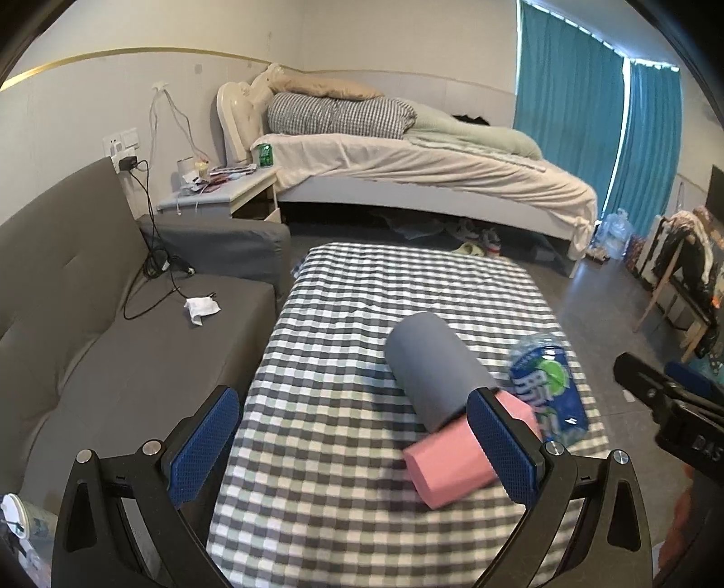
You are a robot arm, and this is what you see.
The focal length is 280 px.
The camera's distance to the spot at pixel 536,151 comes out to 143.1 cm.
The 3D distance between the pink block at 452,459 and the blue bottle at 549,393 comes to 10.6 cm.
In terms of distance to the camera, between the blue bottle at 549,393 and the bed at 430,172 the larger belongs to the bed.
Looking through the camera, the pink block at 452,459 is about 16.3 cm away.
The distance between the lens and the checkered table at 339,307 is 35.4 cm.
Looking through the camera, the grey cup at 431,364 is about 21.3 cm away.
